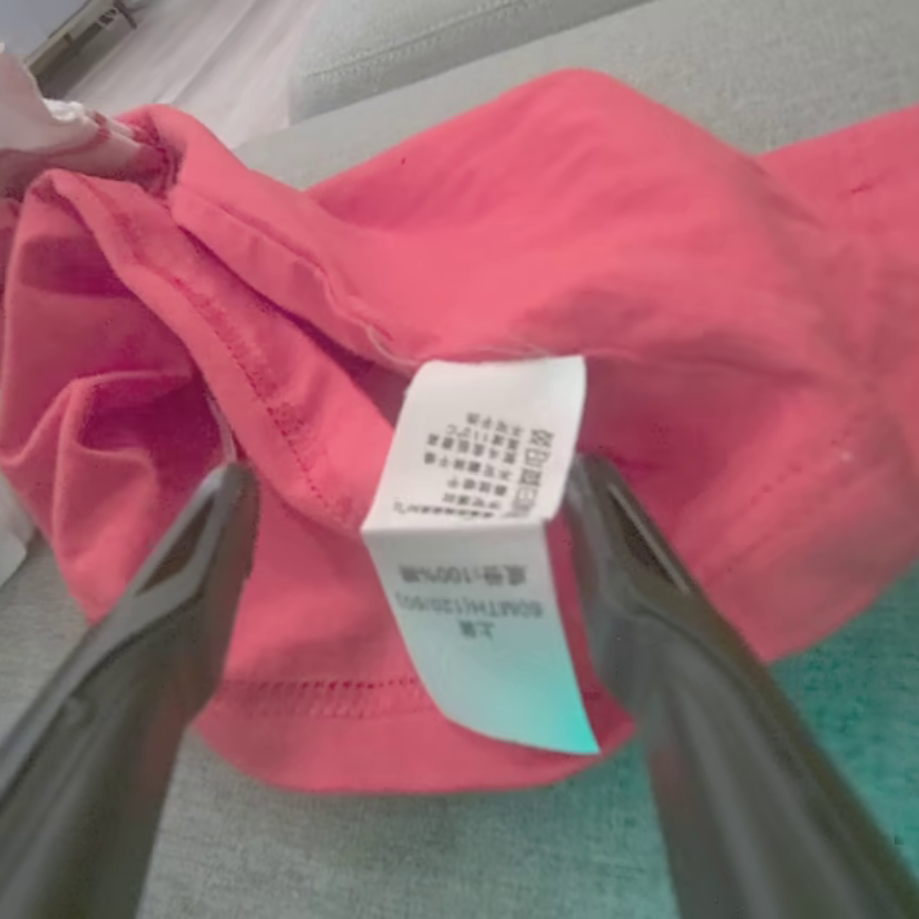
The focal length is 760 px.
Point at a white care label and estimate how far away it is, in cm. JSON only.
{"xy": [478, 549], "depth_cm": 9.8}
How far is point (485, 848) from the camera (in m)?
0.11
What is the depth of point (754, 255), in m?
0.11
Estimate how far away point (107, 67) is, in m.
2.60
